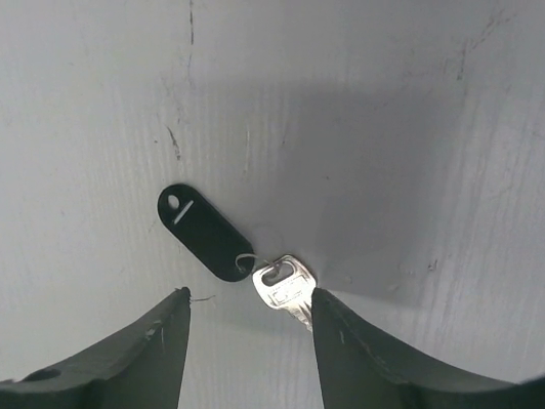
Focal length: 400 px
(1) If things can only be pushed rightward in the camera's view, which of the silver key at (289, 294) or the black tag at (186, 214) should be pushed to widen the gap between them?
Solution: the silver key
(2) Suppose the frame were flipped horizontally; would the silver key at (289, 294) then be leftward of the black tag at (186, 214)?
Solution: yes
